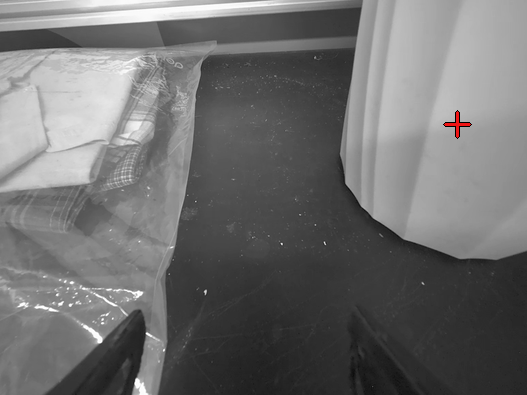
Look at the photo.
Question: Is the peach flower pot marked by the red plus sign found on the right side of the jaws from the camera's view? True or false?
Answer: true

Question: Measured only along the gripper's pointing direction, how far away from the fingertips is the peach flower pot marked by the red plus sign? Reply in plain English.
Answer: Roughly 0.054 meters.

